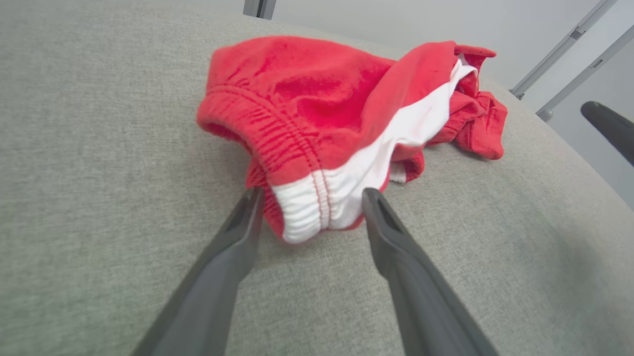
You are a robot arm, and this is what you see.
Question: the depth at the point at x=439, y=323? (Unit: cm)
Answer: 5.8

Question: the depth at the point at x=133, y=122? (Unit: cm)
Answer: 14.6

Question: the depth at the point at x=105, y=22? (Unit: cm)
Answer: 19.6

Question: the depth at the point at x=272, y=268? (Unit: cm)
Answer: 12.5

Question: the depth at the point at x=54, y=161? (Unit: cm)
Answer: 12.0

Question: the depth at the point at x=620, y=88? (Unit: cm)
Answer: 80.5

